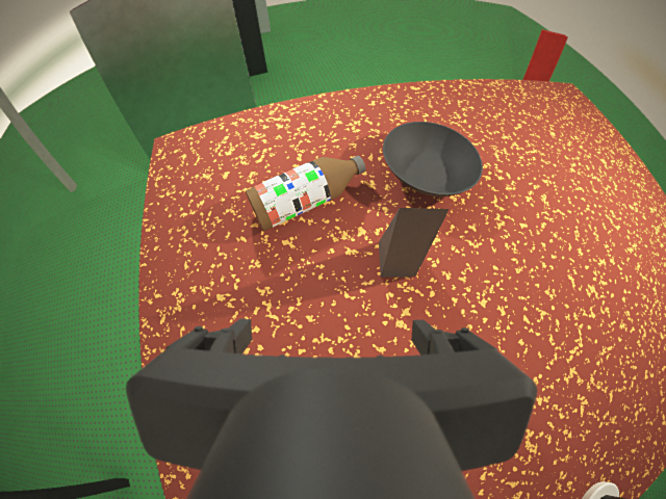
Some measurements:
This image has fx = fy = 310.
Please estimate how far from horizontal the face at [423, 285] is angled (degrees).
0
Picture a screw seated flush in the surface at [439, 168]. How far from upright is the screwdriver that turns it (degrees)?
0
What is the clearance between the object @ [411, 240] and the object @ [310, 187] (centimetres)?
9.7
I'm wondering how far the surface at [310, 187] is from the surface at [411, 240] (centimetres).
17.9
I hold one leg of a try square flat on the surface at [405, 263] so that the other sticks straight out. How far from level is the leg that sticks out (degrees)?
0
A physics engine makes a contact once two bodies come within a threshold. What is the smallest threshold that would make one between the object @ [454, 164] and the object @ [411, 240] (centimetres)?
7.7
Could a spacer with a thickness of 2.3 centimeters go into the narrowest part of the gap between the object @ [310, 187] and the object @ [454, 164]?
Yes.
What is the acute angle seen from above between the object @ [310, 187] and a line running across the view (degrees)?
29
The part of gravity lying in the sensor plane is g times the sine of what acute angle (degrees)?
28
